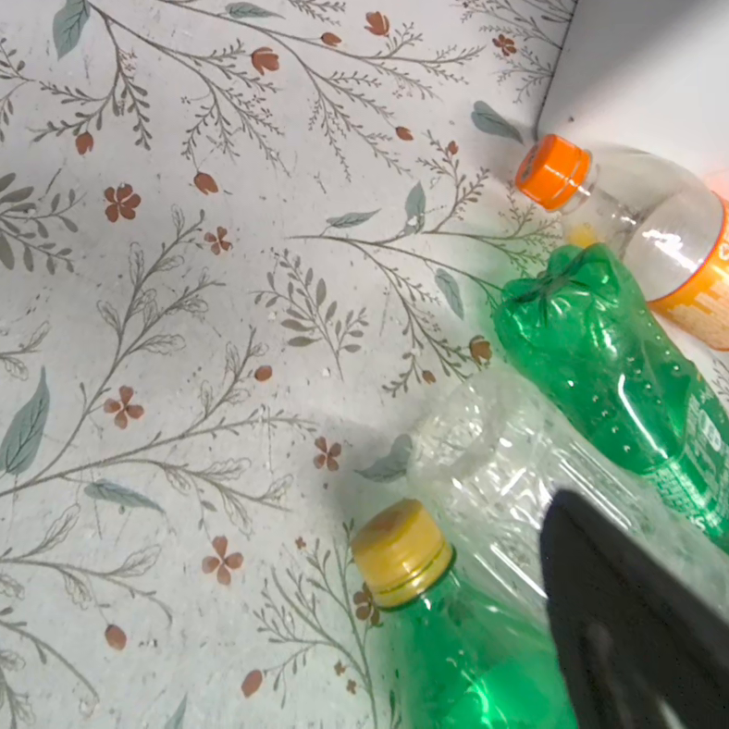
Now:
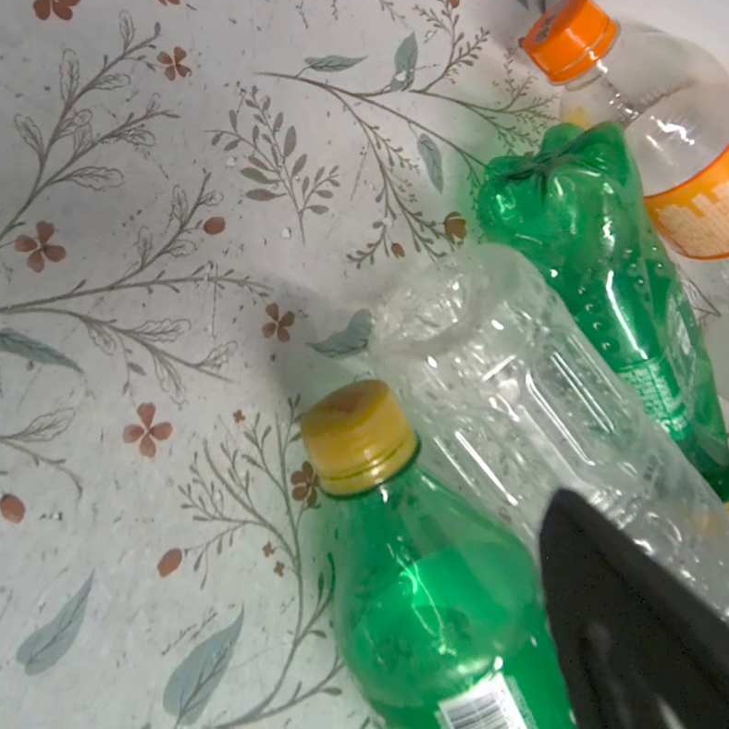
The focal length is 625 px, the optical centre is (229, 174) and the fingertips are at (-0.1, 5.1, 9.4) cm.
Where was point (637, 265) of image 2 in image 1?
[643, 371]
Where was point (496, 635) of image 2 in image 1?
out of view
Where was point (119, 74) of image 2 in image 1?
[175, 256]
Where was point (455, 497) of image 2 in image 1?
[499, 606]
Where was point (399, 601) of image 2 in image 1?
[471, 717]
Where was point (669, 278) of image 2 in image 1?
[688, 377]
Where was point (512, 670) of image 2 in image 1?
out of view
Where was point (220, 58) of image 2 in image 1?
[255, 230]
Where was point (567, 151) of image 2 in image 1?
[566, 271]
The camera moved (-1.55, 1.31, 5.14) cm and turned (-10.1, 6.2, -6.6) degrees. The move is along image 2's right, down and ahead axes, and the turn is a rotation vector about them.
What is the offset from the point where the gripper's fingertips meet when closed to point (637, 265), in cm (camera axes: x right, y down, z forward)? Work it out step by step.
Match in image 1: (643, 371)
Lens distortion: small
Without the rotation = (643, 371) rotated by (10.1, -6.2, 6.6) degrees = (521, 285)
Shift in x = 521 - 637 = -116 px
Pixels from centre = 521 - 229 = 292 px
Depth = (focal length * move right - pixels from centre * move ahead) / shift = (625 * (-1.55) - 292 * 5.14) / (-116) = (-968.75 - 1500.88) / (-116) = -2469.63 / (-116) = 21.3 cm
Right of the camera ≈ 13.9 cm
Down from the camera ≈ 2.9 cm
Offset = (right, down, depth) - fingertips = (13.9, 2.9, 21.3) - (-0.1, 5.1, 9.4) = (14.0, -2.2, 11.9) cm
If I closed now, would that point be between the fingertips? no
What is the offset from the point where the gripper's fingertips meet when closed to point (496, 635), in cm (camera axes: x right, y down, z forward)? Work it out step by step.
Match in image 1: out of view, so can't triangulate
Depth by eye ≈ 15.6 cm
Right of the camera ≈ 6.7 cm
Down from the camera ≈ 10.8 cm
Offset = (right, down, depth) - fingertips = (6.7, 10.8, 15.6) - (-0.1, 5.1, 9.4) = (6.8, 5.7, 6.2) cm
If I closed now, would that point be between the fingertips? no
